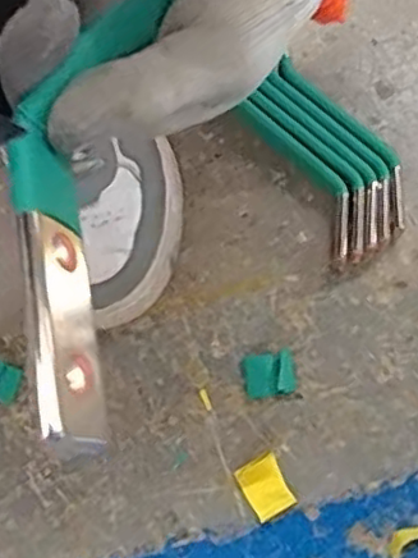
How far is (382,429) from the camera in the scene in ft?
1.639

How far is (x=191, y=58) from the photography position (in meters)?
0.246

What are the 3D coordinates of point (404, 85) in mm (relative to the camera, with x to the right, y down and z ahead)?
(147, -145, 541)

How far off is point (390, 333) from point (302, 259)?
0.257 feet

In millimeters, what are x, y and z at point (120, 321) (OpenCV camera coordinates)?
(-57, 27, 512)

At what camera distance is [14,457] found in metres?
0.512

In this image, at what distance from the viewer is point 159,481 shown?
1.649 ft

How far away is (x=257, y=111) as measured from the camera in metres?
0.516

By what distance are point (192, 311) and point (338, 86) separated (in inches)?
7.77

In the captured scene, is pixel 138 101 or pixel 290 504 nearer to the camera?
pixel 138 101

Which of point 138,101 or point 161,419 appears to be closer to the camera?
point 138,101

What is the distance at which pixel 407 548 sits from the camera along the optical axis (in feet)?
1.584

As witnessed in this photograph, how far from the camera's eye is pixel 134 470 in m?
0.505

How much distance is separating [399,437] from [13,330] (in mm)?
264

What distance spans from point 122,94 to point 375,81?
1.133ft

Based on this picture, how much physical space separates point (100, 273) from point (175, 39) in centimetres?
25.5

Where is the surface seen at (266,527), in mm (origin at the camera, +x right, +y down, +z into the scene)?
(38, 153, 493)

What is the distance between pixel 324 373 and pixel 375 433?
5.0 centimetres

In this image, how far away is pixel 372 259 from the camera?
20.37 inches

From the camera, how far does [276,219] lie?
529 mm
